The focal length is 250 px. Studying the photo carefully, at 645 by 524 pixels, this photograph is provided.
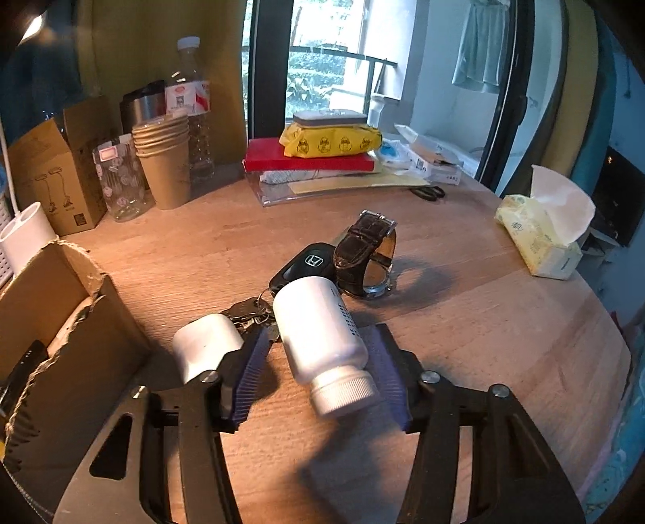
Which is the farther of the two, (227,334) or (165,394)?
(227,334)

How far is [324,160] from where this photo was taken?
31.3 centimetres

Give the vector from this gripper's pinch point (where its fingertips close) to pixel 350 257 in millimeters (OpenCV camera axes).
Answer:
(17, -40, 15)

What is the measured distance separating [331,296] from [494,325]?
0.15m

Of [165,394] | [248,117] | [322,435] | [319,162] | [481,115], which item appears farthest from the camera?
[481,115]

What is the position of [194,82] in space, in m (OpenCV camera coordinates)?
(-0.159, -0.232, 0.225)

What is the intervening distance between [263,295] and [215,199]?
6.79 inches

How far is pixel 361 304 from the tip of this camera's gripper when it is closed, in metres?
0.06

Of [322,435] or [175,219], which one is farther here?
[175,219]

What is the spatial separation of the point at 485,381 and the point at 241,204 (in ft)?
0.99

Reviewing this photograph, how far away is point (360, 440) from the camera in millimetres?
112

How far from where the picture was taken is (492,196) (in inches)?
14.49

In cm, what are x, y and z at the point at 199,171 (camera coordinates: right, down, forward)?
(-17.1, -13.2, 31.1)

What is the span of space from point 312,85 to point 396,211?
2183mm

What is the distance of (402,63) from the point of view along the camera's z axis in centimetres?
146.8

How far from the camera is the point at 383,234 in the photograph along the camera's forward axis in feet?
0.49

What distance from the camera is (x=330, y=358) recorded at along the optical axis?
101mm

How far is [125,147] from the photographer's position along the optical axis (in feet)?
0.66

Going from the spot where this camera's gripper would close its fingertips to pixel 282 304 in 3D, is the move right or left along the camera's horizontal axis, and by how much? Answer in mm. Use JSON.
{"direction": "left", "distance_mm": 21}

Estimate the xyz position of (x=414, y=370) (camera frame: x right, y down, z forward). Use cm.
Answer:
(3.5, 4.0, 8.1)

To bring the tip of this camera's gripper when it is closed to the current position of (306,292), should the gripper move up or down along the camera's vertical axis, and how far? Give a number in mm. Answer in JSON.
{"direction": "up", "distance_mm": 21}

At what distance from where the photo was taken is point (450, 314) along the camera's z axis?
178 mm

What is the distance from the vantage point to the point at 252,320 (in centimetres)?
16.1

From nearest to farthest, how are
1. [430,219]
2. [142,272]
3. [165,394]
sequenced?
[165,394] → [142,272] → [430,219]

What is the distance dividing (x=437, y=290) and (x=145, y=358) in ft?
0.76

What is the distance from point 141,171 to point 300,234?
22.4 cm

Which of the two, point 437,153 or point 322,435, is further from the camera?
point 437,153
